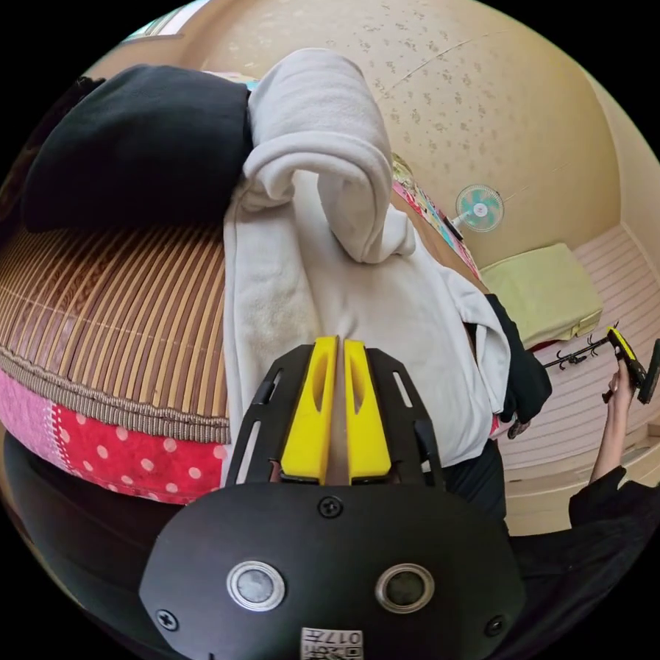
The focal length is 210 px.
Measured from the camera, the closer of pixel 282,240 and pixel 179,483 is pixel 179,483.
Of the two, pixel 199,450 and pixel 182,313, the one nearest the camera is pixel 199,450.
The straight-line distance between pixel 174,348 and pixel 210,343 is 2.4cm.
Measured from the camera, pixel 174,348 is 10.8cm away.
